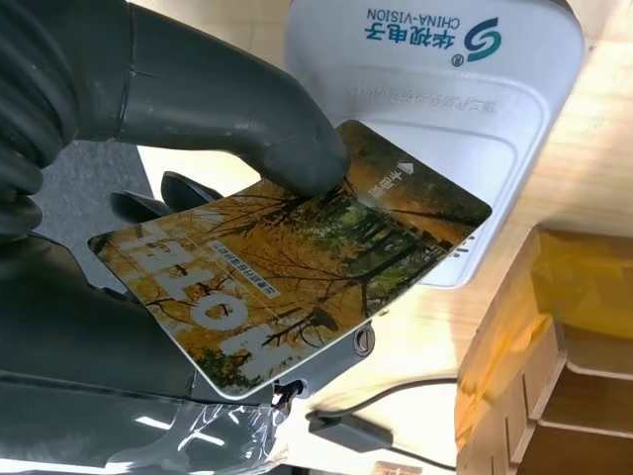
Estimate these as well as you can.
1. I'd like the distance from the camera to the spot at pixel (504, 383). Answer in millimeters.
approx. 207 millimeters
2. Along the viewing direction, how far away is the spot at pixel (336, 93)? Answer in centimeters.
approx. 16 centimeters
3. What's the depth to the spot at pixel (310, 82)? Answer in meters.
approx. 0.16 meters
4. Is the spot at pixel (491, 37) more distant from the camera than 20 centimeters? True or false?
false
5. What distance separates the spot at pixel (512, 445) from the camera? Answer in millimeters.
approx. 184 millimeters
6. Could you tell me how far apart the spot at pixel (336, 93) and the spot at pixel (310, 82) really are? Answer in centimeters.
approx. 1 centimeter
